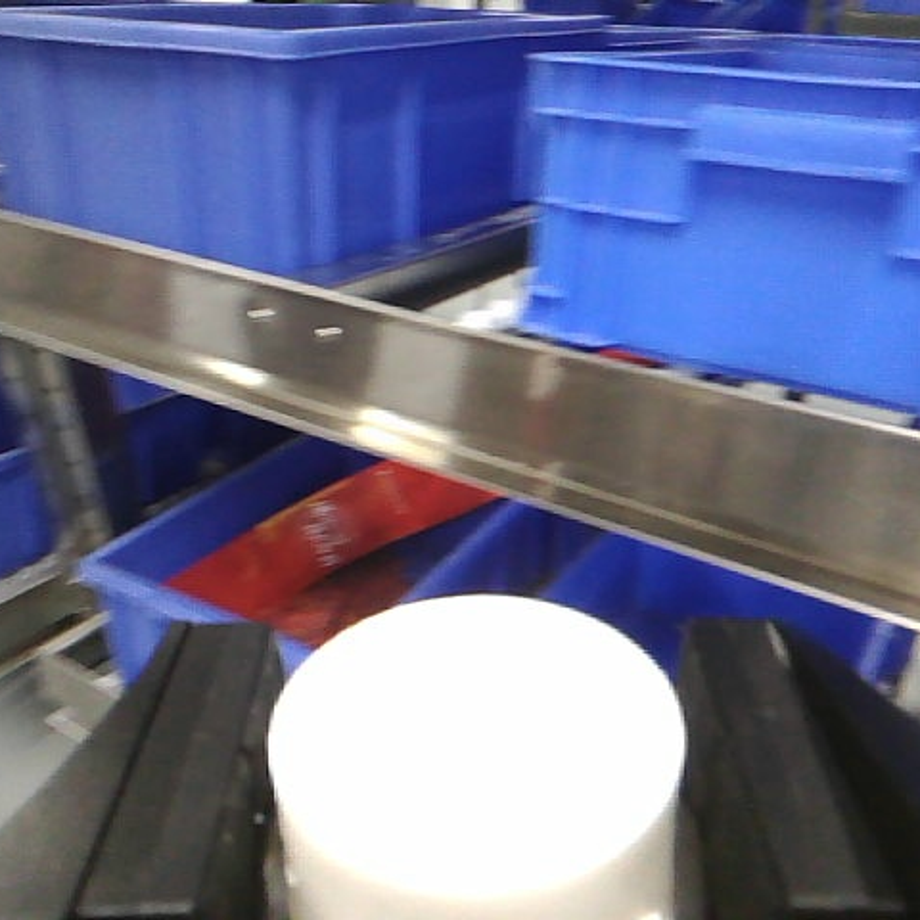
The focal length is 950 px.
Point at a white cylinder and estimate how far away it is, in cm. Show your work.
Pixel: (474, 752)
Edges: (271, 758), (683, 758)
Apparent size = 683 - 271 = 412 px
True size ≈ 4.1 cm
Distance = focal length · true size / apparent size = 950 · 4.1 / 412 = 9.5 cm
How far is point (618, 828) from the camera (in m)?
0.09
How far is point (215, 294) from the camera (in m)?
0.62
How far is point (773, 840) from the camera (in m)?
0.08
